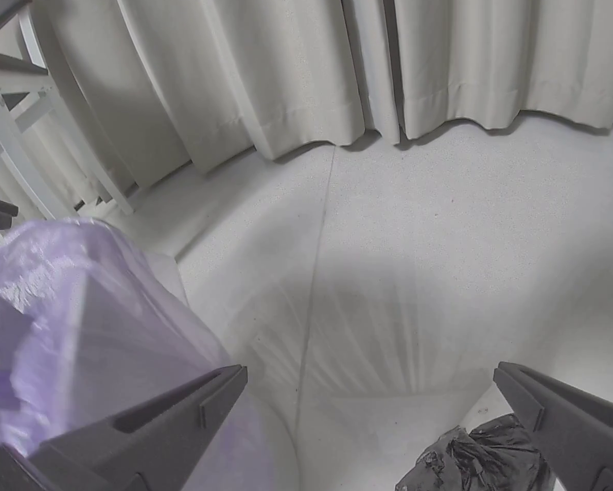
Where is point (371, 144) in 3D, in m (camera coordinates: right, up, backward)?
(0.140, 0.226, -0.553)

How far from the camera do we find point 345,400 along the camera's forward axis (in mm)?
247

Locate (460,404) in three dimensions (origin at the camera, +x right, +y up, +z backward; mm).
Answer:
(138, -154, -202)

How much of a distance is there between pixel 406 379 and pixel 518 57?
0.579m

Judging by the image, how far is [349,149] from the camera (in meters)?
0.564

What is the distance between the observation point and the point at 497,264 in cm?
27.7

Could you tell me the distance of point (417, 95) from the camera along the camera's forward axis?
41.7 cm

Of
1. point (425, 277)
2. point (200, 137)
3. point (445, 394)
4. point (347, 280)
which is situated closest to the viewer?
point (445, 394)

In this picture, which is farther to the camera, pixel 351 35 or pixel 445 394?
pixel 351 35

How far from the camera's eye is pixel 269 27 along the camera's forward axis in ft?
1.369

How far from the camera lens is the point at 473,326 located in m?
0.243

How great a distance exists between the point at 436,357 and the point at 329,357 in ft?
0.380

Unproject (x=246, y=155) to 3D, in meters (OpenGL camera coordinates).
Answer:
(-0.164, 0.235, -0.694)

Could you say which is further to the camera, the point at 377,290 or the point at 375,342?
the point at 377,290

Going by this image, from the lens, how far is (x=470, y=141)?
0.462 metres

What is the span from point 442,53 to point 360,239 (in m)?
0.390

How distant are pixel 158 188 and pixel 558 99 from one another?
106.6cm

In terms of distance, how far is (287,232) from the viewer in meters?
0.441

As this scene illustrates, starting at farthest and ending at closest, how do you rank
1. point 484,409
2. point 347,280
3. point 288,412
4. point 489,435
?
1. point 347,280
2. point 288,412
3. point 484,409
4. point 489,435

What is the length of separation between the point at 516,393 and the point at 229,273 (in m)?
0.403

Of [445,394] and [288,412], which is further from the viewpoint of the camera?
[288,412]

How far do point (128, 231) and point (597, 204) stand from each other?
100.1cm

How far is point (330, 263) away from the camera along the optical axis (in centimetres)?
36.9
